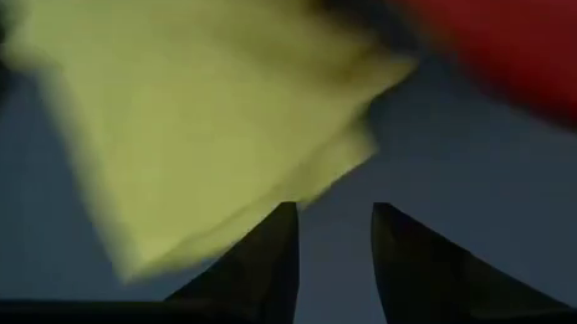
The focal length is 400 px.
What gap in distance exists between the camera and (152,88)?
268 millimetres

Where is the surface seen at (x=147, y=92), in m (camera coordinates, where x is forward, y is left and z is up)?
(0.269, 0.094, 0.047)

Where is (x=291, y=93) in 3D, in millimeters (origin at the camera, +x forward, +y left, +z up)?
(245, -2, 42)

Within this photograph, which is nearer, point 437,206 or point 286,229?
point 286,229

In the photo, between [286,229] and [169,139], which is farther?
[169,139]

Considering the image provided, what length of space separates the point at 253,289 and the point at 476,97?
0.24 meters

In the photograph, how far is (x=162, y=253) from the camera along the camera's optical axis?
0.838ft

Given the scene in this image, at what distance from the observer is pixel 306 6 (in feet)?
0.85

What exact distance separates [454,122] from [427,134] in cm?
1.9

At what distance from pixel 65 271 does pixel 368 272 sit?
24.2 cm

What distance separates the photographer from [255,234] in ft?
0.28

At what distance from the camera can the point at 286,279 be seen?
8.5 centimetres

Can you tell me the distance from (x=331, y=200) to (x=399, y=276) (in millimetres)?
196

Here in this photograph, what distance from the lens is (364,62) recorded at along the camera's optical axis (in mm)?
255

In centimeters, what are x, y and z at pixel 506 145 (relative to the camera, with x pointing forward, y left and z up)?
(25.5, -14.0, 1.0)

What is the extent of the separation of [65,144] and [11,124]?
0.06m

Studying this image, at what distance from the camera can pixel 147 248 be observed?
25.8cm

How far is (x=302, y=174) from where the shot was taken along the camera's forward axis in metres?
0.24

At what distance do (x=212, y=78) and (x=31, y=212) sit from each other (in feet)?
0.68

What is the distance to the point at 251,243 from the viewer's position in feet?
0.26

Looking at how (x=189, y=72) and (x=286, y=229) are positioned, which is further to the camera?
(x=189, y=72)
